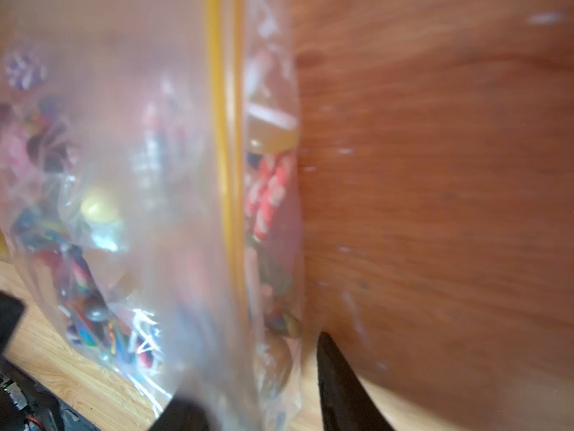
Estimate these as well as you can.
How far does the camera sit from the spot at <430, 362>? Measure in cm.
8.4 centimetres
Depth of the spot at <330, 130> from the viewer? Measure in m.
0.077 metres
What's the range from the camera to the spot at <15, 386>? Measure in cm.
30.3 centimetres
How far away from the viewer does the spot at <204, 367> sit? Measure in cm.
7.6 centimetres
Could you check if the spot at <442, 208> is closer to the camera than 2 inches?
no
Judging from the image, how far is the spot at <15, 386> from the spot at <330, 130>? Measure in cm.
50.1 centimetres
